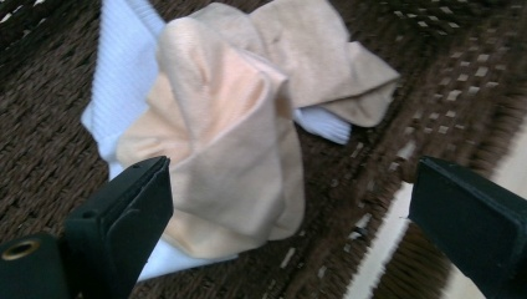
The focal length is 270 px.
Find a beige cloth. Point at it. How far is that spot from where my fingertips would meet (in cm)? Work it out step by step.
Where the fingertips would meet: at (286, 167), depth ≈ 11.4 cm
Beige cloth: at (209, 65), depth ≈ 13.8 cm
Ahead = object depth - fingertip depth = 13.8 - 11.4 = 2.4 cm
Right of the fingertips ≈ -3.7 cm
Down from the fingertips ≈ -5.0 cm
Distance = √(ahead² + right² + down²) = √(2.4² + (-3.7)² + (-5.0)²) = 6.7 cm
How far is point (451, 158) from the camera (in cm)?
12.2
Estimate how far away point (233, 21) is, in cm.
17.8
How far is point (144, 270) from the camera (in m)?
0.164
